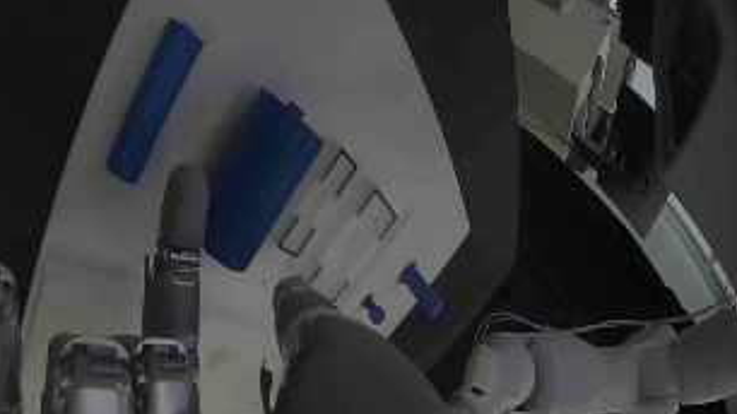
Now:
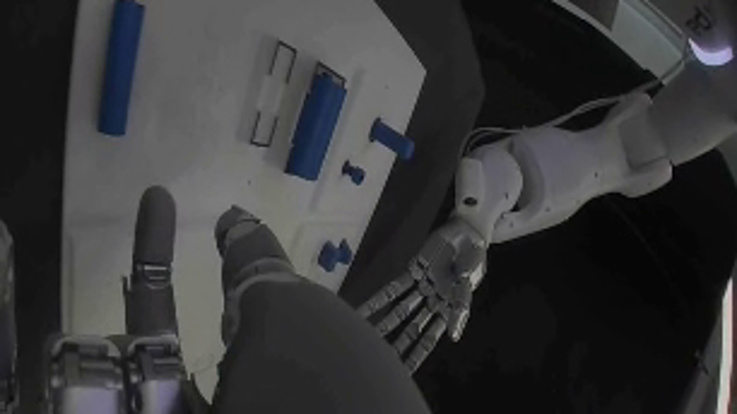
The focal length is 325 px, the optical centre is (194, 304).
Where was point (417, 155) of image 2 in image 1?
[440, 314]
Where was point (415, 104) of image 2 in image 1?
[449, 260]
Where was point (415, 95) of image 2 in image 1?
[452, 250]
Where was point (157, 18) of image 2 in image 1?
[215, 63]
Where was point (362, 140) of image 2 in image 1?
[391, 280]
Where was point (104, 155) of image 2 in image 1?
[106, 198]
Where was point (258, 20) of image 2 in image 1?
[327, 116]
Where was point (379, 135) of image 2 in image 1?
[408, 280]
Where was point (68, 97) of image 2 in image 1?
[83, 113]
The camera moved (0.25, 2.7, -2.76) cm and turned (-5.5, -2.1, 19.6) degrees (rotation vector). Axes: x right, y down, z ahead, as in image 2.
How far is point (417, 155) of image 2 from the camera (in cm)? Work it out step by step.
In image 1: (440, 314)
Lens distortion: too large to triangulate
Depth by eye: about 39.5 cm
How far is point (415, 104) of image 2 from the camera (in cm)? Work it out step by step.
In image 1: (449, 260)
Lens distortion: too large to triangulate
Depth by eye: about 32.7 cm
